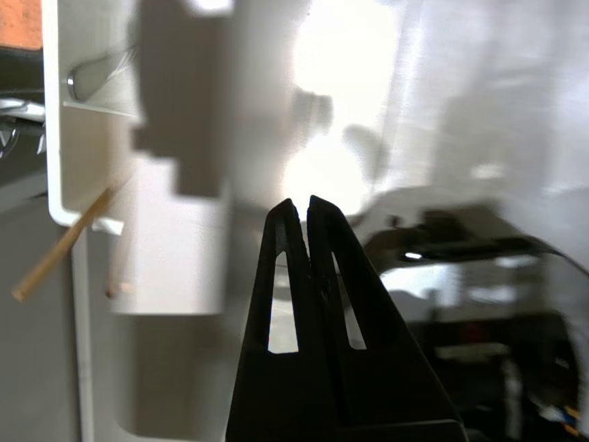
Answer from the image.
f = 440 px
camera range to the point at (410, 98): 0.850 m
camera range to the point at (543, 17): 0.790 m
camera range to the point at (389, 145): 0.880 m
